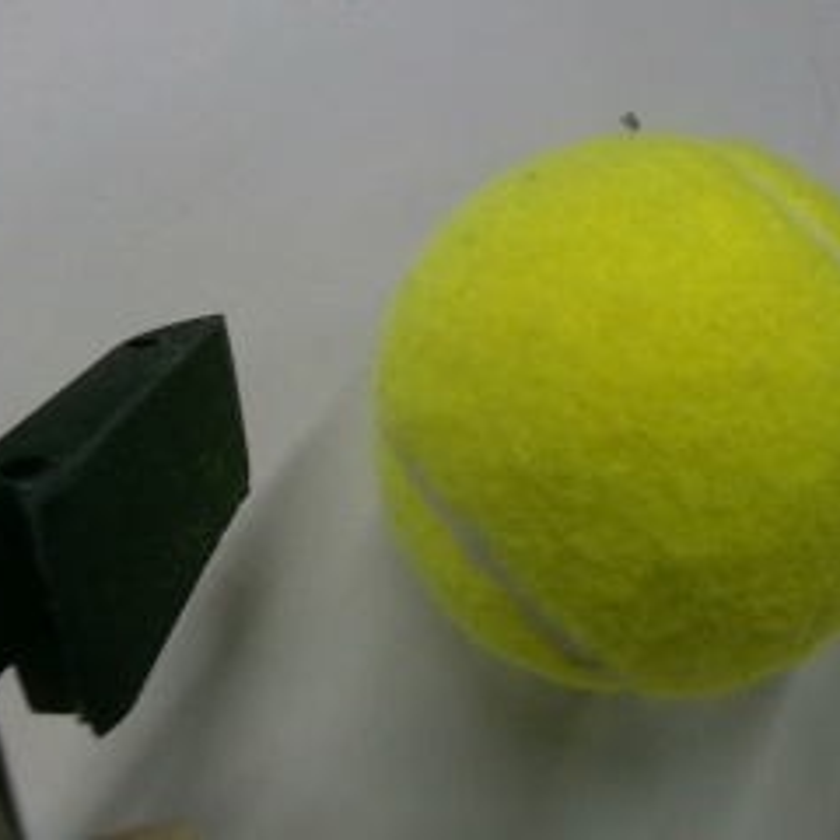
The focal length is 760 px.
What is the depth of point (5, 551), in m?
0.060
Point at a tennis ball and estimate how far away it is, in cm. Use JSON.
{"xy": [659, 358], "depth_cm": 6.4}
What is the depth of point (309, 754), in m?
0.101
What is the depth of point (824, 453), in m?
0.065
